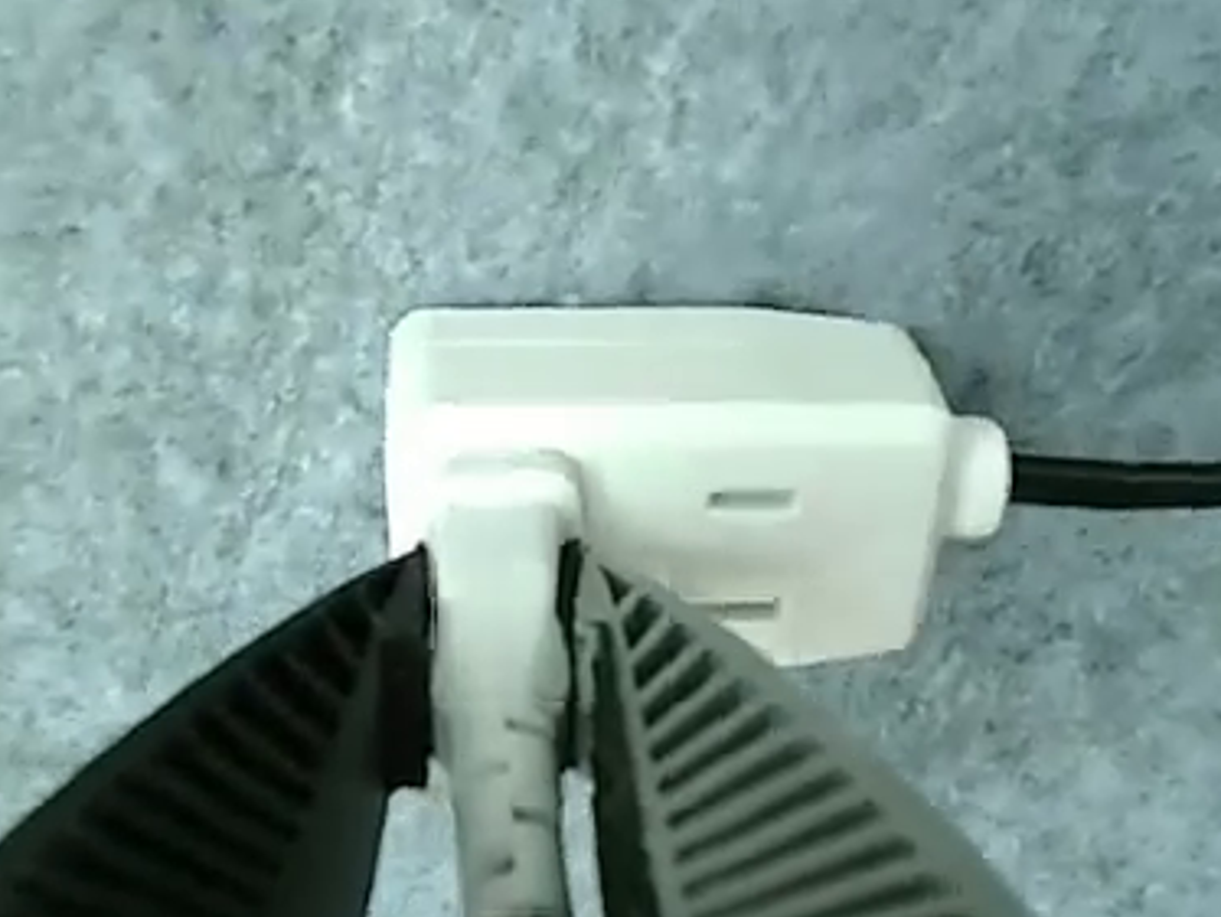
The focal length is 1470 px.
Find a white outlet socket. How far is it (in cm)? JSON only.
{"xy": [745, 471], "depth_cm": 12.2}
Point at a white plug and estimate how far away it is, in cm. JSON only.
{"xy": [510, 703], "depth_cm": 11.3}
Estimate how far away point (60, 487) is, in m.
0.109
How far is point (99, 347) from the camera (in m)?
0.105
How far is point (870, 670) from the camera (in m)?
0.145
